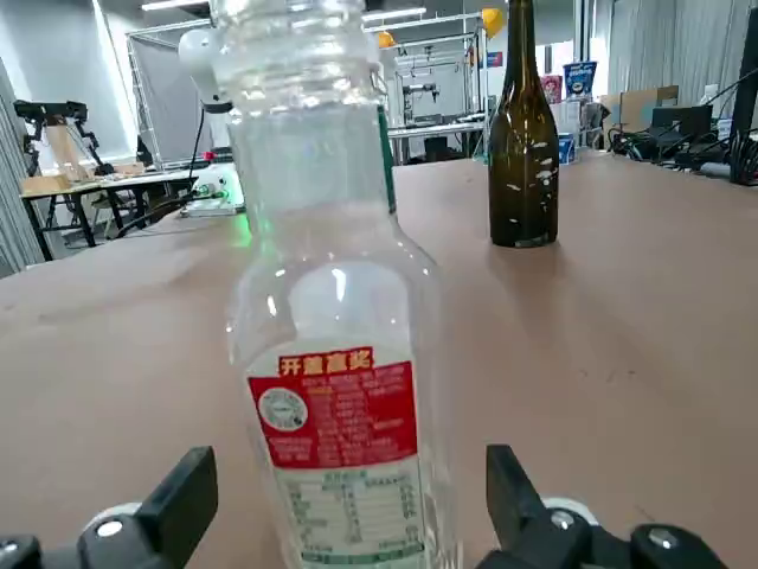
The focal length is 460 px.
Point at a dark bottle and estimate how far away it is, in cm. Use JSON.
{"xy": [525, 135], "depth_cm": 54.0}
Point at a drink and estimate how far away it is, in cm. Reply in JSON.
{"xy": [333, 325], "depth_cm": 10.8}
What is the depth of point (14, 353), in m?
0.433
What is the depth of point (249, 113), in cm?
10.2
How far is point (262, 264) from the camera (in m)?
0.112
